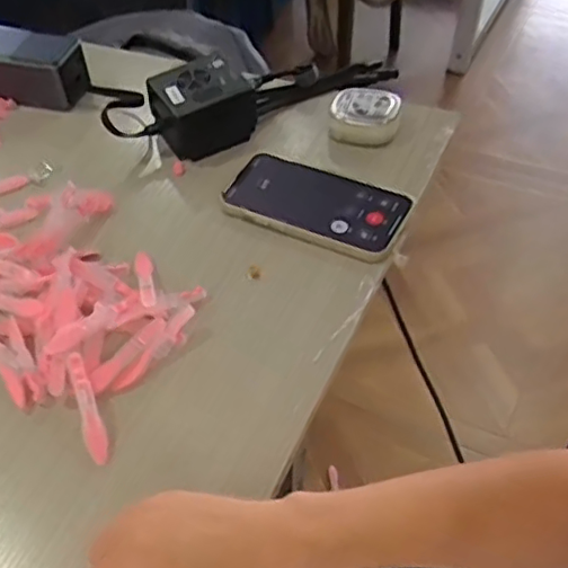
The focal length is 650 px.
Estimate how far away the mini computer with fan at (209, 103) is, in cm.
58.8
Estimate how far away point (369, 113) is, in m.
0.558
